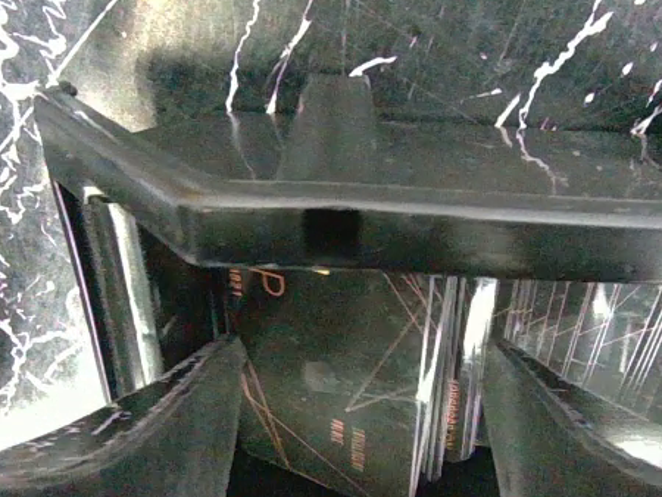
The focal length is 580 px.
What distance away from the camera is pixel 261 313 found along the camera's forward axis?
135 millimetres

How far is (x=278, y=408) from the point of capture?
0.477ft

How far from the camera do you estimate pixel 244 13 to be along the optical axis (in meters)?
0.13

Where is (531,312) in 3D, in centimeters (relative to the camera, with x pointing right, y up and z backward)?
(5.4, -1.7, -15.2)

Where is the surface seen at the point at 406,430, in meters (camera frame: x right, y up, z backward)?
(0.018, -0.043, -0.134)

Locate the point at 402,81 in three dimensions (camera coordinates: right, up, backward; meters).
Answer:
(0.017, 0.039, -0.138)

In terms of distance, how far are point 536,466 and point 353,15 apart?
0.10 metres

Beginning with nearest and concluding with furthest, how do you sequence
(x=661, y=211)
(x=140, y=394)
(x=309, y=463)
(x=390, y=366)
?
1. (x=661, y=211)
2. (x=140, y=394)
3. (x=390, y=366)
4. (x=309, y=463)

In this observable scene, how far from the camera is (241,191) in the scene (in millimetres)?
68

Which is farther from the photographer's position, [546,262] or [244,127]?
[244,127]

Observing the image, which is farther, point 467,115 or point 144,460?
point 467,115

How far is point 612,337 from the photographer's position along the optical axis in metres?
0.15

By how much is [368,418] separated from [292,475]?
33mm

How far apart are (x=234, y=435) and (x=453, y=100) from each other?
3.67 inches

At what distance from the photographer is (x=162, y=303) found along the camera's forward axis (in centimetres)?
11.8

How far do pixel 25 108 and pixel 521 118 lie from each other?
11.9 cm

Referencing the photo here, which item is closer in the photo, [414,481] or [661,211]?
[661,211]

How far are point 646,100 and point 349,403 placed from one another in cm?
10.4

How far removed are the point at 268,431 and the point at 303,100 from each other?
8.7 centimetres

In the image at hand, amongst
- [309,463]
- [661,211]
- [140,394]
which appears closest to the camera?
[661,211]

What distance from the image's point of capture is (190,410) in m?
0.10

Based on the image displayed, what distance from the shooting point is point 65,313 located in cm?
16.9

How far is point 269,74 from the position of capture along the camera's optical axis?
0.452ft
